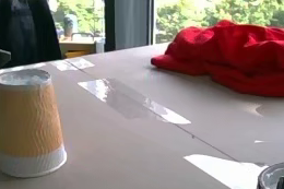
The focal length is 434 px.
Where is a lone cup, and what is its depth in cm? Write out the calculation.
Position in the image: (31, 123)
Opposite edges: (28, 69), (31, 177)
Apparent size = √((31 − 28)² + (177 − 69)²) = 108 px
Physical size ≈ 9.8 cm
Distance from the camera = focal length × physical size / apparent size = 434 × 9.8 / 108 = 39.4 cm
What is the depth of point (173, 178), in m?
0.378
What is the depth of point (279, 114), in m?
0.500
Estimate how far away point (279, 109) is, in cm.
51.2
